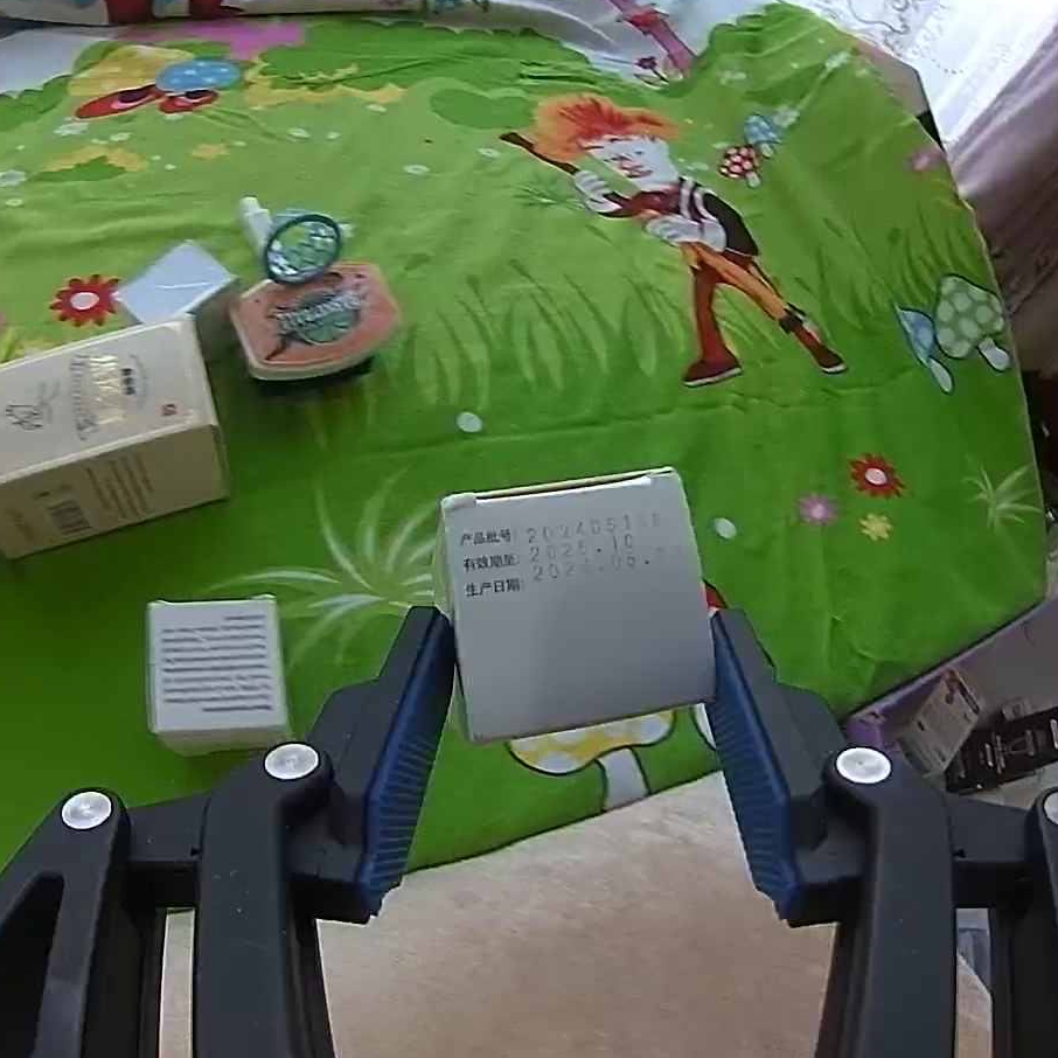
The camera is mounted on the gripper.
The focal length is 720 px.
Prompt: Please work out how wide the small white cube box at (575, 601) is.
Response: ~3.9 cm

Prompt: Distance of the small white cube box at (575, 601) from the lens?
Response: ~10.8 cm

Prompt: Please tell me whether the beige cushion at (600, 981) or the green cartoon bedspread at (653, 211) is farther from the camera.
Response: the green cartoon bedspread

